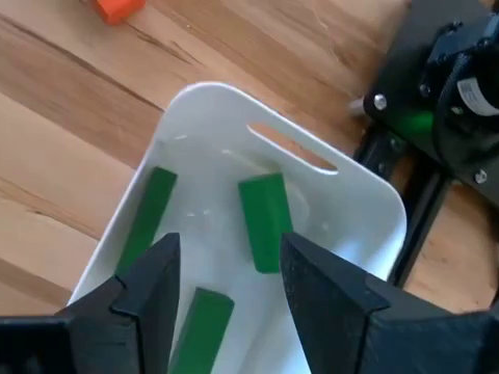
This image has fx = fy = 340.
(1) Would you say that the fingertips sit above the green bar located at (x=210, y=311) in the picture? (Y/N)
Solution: Y
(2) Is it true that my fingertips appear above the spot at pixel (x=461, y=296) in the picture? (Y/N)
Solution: Y
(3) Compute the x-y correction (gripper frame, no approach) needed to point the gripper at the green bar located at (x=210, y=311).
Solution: left by 0.5 cm, then down by 9.7 cm
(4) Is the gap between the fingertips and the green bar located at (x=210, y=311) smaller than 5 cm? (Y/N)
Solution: N
